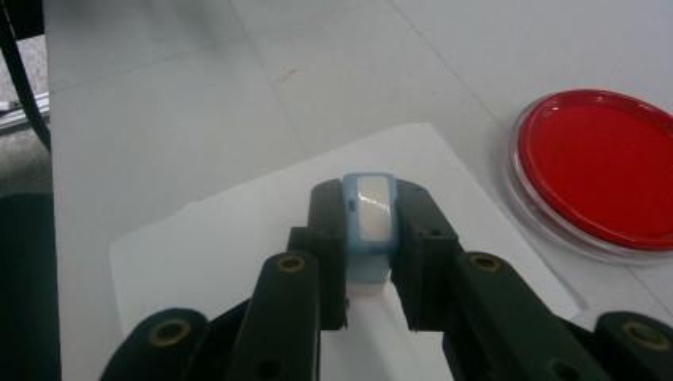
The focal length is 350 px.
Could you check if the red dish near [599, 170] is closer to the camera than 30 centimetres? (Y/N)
Y

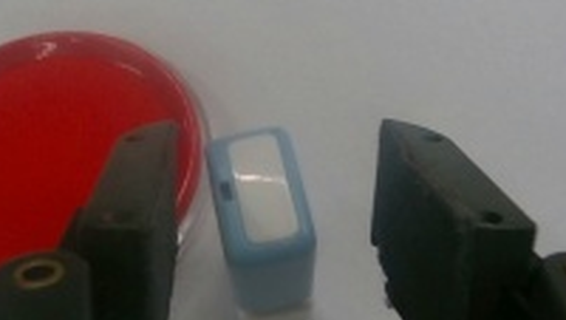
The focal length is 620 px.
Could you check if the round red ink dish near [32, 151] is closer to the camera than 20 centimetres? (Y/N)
Y

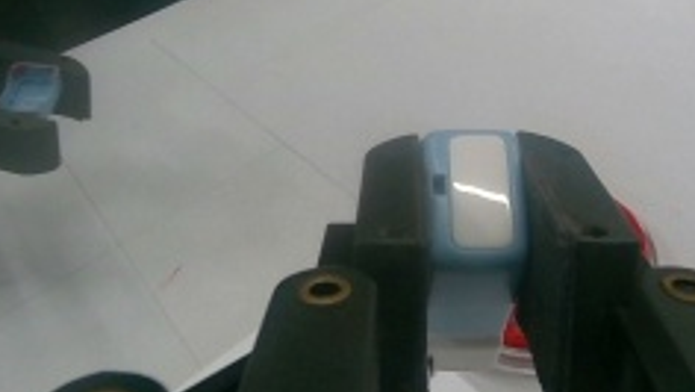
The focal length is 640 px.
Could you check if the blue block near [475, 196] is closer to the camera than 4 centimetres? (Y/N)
N

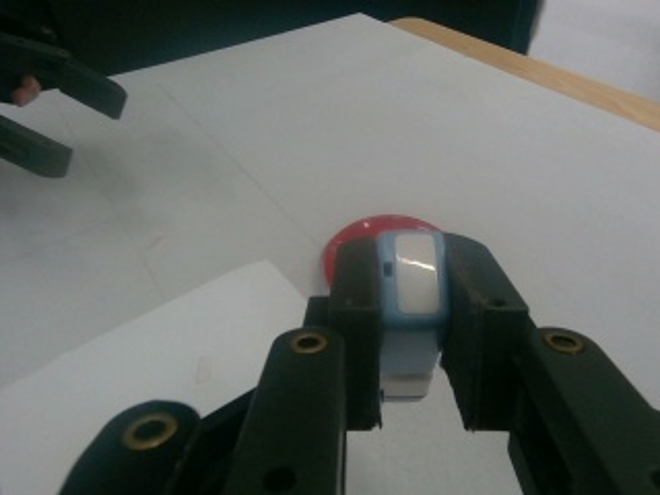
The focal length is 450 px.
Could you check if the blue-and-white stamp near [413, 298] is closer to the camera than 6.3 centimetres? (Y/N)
N

